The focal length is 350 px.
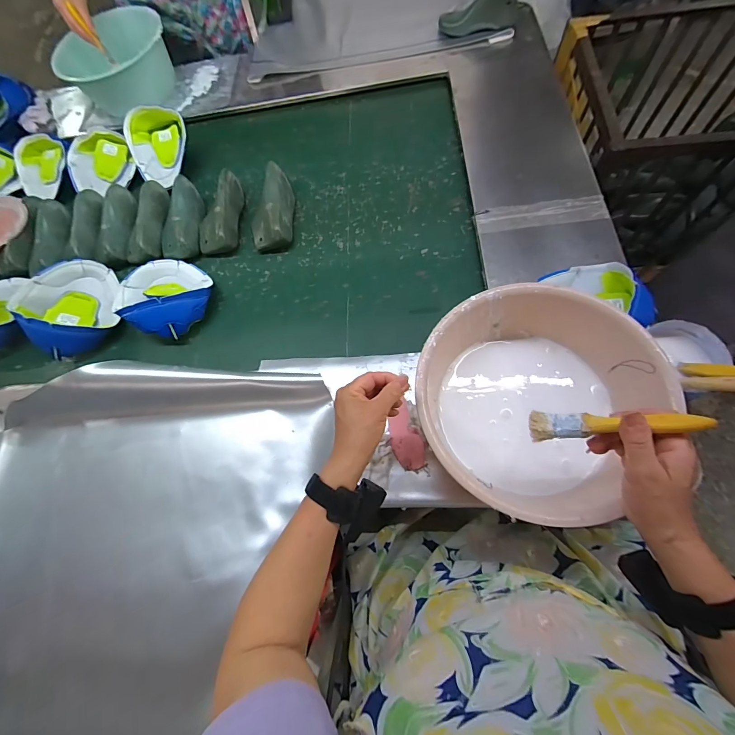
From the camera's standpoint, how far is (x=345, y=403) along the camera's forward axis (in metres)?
0.40

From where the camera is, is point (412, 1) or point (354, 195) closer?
point (354, 195)

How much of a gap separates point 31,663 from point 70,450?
31.5 centimetres

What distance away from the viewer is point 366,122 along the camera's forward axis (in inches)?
36.18

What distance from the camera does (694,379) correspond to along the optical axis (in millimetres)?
452

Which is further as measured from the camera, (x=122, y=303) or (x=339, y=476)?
(x=122, y=303)

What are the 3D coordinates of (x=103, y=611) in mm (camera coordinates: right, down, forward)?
(-401, 370, 532)

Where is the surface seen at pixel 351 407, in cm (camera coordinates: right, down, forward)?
(-1.8, 4.5, 39.9)

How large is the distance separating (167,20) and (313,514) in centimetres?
149.0

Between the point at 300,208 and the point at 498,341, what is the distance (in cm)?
57.1

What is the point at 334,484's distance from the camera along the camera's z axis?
1.236ft

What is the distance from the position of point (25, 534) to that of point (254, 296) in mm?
566

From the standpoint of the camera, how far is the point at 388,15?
1033 mm

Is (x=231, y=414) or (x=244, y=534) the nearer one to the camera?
(x=244, y=534)

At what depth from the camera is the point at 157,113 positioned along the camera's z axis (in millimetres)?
905

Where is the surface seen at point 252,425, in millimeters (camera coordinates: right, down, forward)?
(-197, 99, 599)

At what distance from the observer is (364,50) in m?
1.01

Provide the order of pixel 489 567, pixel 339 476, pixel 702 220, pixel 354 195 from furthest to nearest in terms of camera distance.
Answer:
pixel 702 220
pixel 354 195
pixel 489 567
pixel 339 476

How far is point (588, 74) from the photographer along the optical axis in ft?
2.92

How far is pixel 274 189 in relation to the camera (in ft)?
2.56

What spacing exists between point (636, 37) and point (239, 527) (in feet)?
5.52

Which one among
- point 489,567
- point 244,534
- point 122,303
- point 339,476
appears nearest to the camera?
point 339,476

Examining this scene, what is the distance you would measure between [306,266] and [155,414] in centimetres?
42.1
